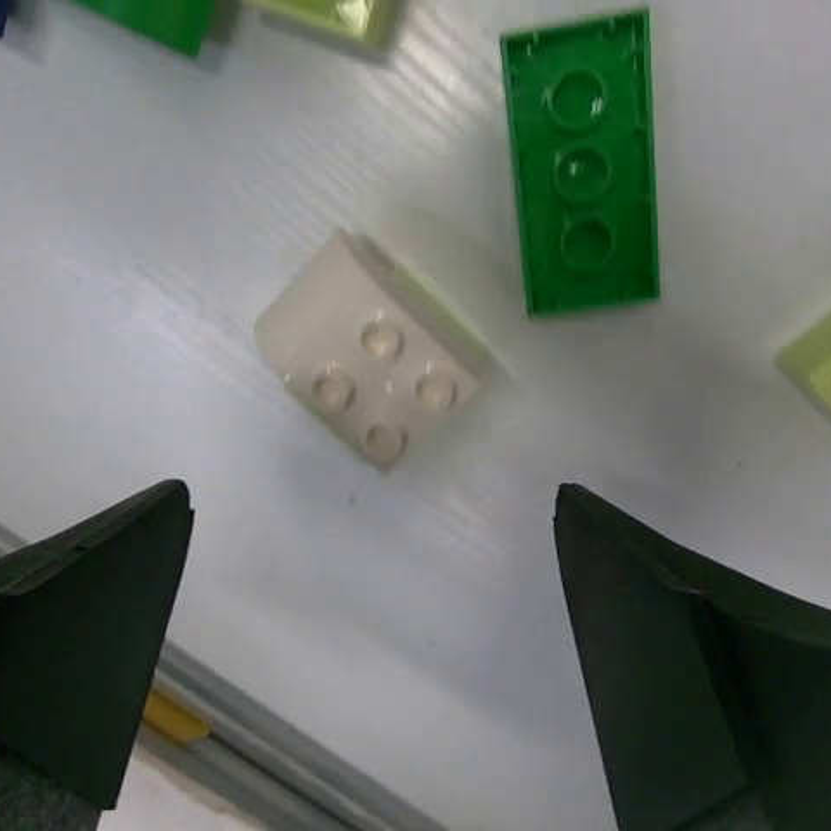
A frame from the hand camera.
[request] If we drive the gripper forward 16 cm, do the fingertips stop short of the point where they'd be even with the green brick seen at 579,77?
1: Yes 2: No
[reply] 2: No
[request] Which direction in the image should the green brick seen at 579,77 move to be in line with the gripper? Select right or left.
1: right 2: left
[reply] 2: left
